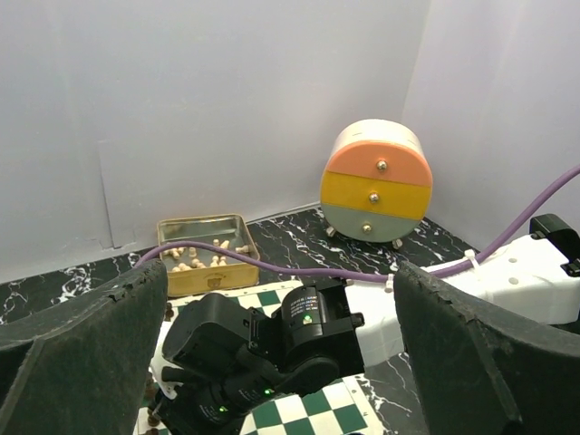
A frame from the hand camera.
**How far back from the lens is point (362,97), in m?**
About 1.00 m

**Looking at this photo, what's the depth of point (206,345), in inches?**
About 13 in

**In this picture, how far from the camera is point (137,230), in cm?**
About 83 cm

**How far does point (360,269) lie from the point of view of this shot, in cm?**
About 83 cm

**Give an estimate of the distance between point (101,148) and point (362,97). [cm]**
About 62 cm

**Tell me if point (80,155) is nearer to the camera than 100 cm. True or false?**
True

